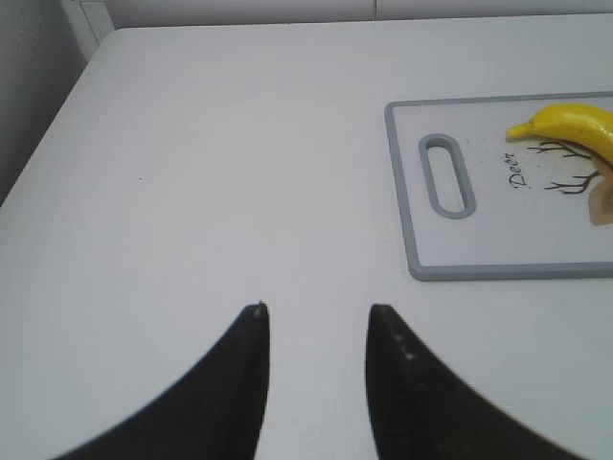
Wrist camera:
Tell me how far it is between the board at x=414, y=231 and the point at x=125, y=367. Report lengths in mm. No need to be exact.
Answer: ~255 millimeters
The board at x=414, y=231 is less than 600 millimeters from camera, true?
Answer: Yep
How far does the camera sit from the point at x=518, y=319? Report lengths in mm. No need to be exact.
Answer: ~359 millimeters
